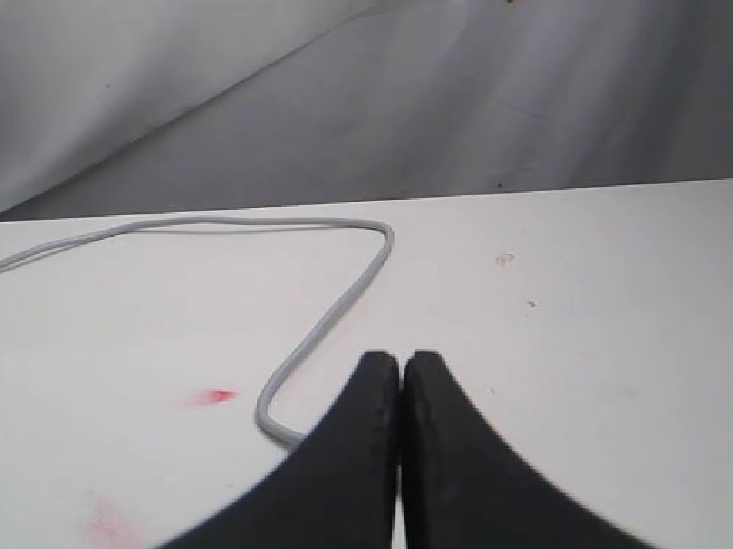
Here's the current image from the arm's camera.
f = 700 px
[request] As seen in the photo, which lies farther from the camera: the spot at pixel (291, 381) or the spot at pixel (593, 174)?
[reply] spot at pixel (593, 174)
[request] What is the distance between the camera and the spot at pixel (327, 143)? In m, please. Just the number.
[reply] 0.904
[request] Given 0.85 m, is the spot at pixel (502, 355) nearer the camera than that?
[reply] yes
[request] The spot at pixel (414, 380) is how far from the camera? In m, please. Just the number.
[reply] 0.104
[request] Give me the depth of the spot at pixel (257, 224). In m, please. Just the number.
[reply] 0.640
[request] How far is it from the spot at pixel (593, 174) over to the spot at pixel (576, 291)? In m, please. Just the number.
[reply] 0.456
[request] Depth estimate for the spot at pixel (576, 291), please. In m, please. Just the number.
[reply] 0.493
